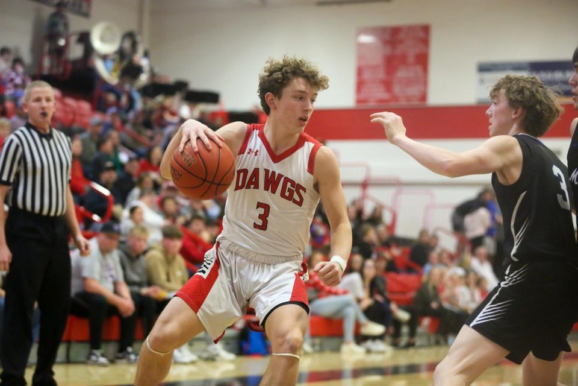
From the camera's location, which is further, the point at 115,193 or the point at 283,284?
the point at 115,193

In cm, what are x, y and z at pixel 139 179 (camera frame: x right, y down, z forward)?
(-216, -20, 1070)

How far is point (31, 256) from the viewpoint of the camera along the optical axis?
204 inches

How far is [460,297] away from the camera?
11977 millimetres

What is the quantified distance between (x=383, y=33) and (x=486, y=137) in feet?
15.1

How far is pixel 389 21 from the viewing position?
18656 mm

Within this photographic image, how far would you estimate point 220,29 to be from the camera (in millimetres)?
20641

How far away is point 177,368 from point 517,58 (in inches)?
528

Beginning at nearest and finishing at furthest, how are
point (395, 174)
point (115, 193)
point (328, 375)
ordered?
point (328, 375)
point (115, 193)
point (395, 174)

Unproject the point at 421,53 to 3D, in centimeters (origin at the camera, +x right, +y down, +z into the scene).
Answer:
(329, -346, 1838)

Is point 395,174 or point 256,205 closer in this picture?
point 256,205

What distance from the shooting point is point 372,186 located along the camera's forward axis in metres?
18.2

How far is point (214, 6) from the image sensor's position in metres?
20.7

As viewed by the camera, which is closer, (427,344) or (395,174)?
(427,344)

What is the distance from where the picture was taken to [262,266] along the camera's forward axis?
393cm

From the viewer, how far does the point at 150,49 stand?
69.4ft

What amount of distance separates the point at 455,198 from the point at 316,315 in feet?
27.9

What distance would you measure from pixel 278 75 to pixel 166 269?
15.5 ft

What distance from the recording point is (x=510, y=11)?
18047 mm

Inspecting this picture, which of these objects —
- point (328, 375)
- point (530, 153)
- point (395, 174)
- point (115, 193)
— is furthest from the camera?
point (395, 174)

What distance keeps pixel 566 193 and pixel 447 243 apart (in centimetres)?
1431

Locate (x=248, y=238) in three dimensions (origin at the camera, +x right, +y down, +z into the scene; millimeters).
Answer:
(-216, 245, 3975)

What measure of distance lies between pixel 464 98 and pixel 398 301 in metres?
7.86
